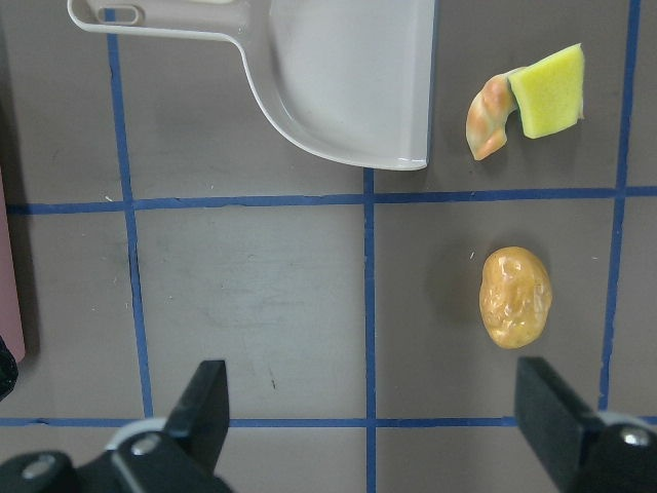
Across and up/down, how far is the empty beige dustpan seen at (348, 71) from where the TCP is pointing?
left: 0.8 centimetres, then up: 13.7 centimetres
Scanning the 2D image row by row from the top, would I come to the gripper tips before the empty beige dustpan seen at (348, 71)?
no
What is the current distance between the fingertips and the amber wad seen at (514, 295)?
31.4 centimetres
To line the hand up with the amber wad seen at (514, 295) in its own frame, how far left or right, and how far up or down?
right: 14.4 centimetres, then down: 6.3 centimetres
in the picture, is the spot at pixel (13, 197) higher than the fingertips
yes
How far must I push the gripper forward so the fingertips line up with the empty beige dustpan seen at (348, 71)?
32.3 centimetres
